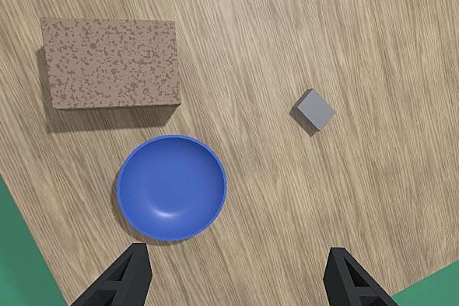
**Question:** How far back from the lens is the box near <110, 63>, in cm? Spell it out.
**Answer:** twenty-eight centimetres

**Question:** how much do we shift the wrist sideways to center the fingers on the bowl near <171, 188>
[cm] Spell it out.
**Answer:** eight centimetres left

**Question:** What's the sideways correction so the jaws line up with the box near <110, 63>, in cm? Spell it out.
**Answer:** twelve centimetres left

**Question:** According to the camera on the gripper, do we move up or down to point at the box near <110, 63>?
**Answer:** up

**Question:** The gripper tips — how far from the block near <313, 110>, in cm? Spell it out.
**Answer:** thirty centimetres

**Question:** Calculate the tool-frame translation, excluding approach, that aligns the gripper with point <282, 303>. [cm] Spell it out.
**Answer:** six centimetres right, then twenty-nine centimetres down

